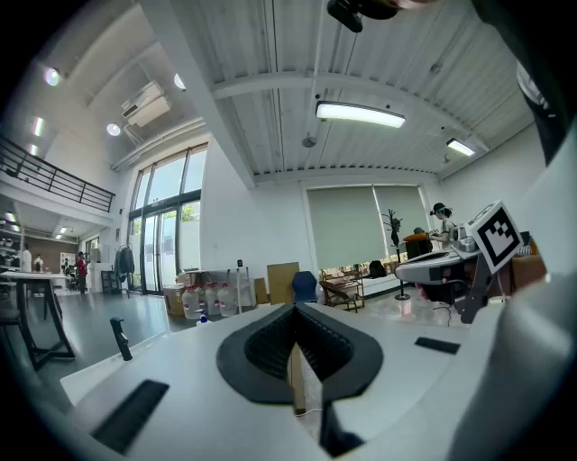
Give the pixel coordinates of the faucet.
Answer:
(118, 339)

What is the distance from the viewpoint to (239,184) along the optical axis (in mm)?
2775

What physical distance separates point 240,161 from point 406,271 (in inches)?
89.96

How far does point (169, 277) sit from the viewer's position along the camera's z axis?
280.7 cm

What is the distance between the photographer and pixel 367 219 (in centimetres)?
277.5

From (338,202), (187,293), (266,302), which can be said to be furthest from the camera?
(338,202)

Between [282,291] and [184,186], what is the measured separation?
3752 mm

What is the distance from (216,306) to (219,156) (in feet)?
10.848

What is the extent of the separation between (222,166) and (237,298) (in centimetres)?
289.4

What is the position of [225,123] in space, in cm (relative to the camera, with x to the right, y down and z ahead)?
(-73.5, -125.2, 121.4)

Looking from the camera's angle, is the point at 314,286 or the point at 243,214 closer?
the point at 314,286

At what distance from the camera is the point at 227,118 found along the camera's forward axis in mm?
1222

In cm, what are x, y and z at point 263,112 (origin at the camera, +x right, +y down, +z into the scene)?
(-33.5, -150.8, 135.4)

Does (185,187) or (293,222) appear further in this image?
(185,187)

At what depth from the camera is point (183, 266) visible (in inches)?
112.77

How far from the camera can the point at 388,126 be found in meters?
1.503

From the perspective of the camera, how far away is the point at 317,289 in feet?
8.001

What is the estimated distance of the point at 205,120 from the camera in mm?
1069
